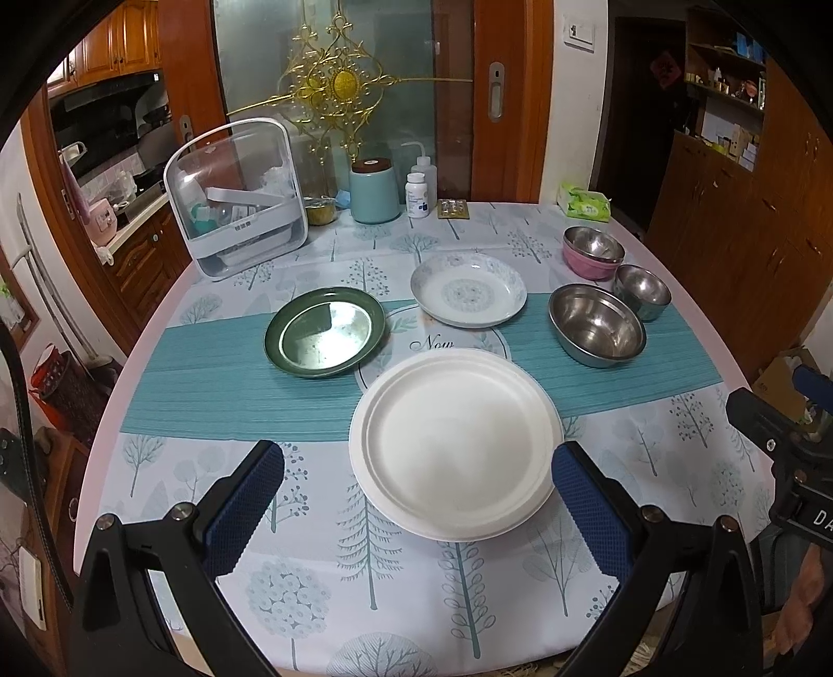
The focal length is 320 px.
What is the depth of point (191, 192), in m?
0.43
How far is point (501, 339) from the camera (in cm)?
43.2
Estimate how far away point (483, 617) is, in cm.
21.0
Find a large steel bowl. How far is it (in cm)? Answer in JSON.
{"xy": [600, 332], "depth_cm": 42.6}
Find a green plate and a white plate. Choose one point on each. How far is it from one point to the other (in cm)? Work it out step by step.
Green plate: at (325, 330), depth ≈ 44.6 cm
White plate: at (455, 433), depth ≈ 34.1 cm
Difference in the image plane ≈ 21.0 cm
Depth difference = 44.6 - 34.1 = 10.5 cm
Total distance = √(difference in the image plane² + depth difference²) = √(21.0² + 10.5²) = 23.5 cm
